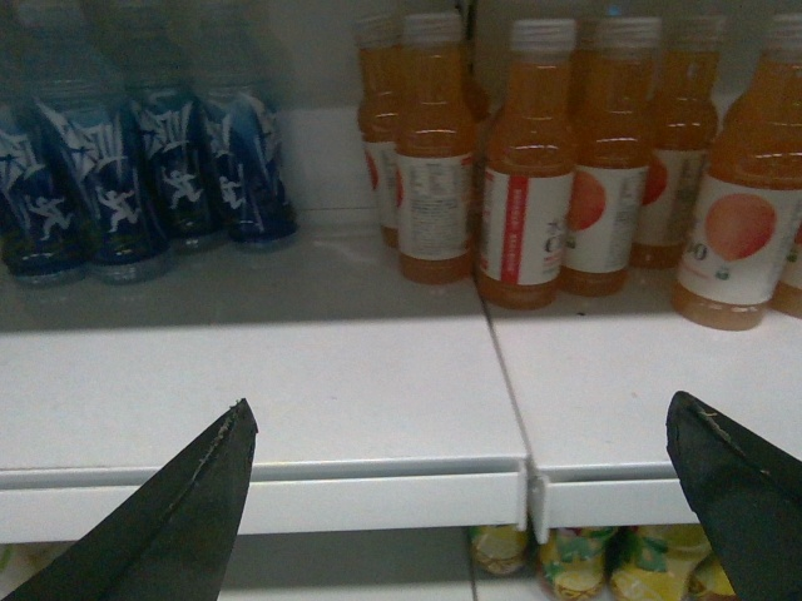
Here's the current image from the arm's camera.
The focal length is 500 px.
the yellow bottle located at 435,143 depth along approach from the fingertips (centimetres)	30.9
